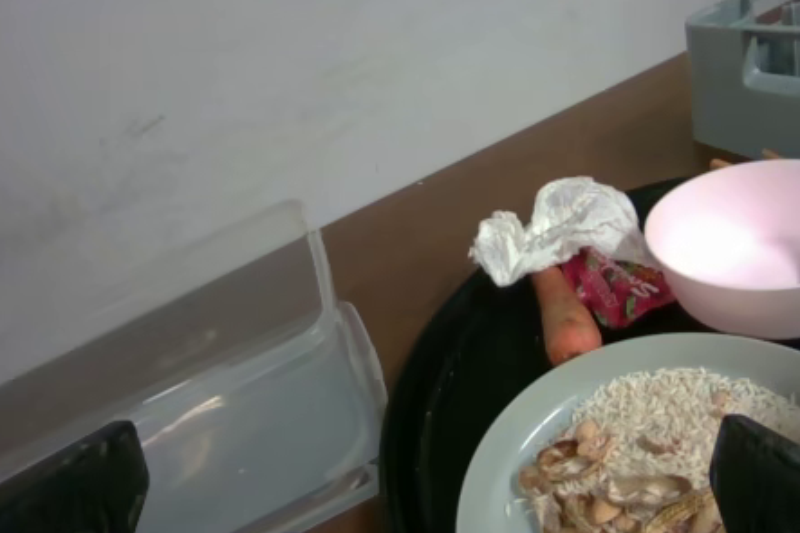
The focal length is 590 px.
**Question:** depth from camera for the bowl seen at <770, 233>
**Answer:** 35.4 cm.

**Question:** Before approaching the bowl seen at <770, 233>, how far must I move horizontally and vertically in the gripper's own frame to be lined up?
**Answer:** 20.5 cm to the right, then 7.9 cm down.

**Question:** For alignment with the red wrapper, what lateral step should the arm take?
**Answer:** 11.7 cm to the right.

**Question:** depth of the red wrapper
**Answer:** 36.2 cm.

